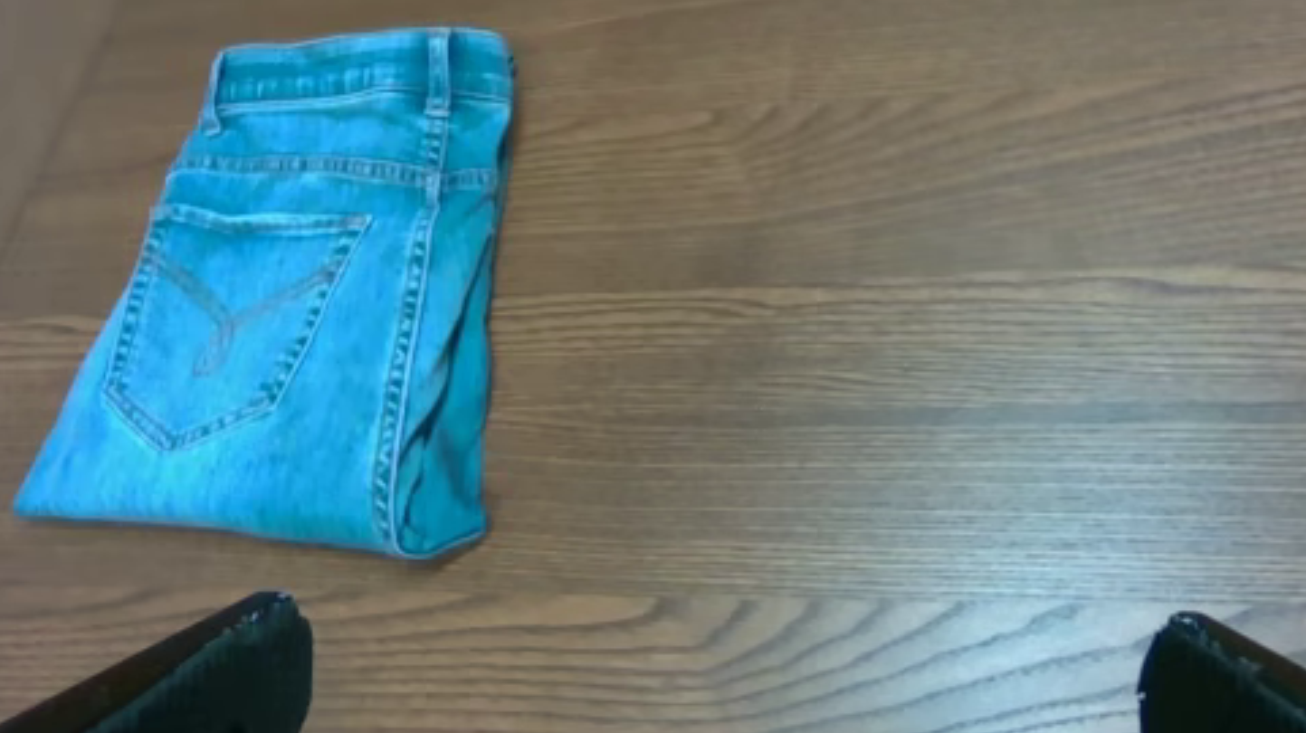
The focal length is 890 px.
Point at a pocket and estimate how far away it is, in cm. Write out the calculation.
Position in the image: (237, 275)
Edge pixels: (188, 442), (262, 215)
Size in the image = √((262 − 188)² + (442 − 215)²) = 239 px
Real size ≈ 13.3 cm
Distance from the camera = focal length × real size ÷ size in the image = 890 × 13.3 ÷ 239 = 49.5 cm
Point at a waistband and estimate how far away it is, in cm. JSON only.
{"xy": [443, 63], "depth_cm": 49.0}
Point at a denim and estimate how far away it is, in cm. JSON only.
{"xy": [275, 414], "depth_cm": 44.2}
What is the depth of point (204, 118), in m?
0.531
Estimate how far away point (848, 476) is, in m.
0.415
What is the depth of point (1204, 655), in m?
0.086
